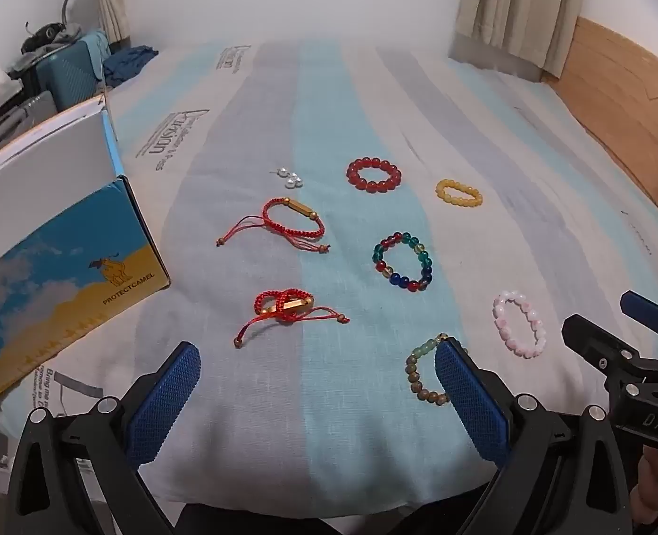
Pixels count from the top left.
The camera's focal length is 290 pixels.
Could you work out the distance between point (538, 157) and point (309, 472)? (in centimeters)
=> 74.9 centimetres
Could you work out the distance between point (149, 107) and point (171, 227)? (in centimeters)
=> 51.6 centimetres
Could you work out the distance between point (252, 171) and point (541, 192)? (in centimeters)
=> 48.8 centimetres
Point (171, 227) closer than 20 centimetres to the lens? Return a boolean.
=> False
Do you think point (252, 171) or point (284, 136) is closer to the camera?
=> Point (252, 171)
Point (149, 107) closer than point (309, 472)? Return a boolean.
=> False
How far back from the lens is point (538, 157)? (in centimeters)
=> 52.5 centimetres
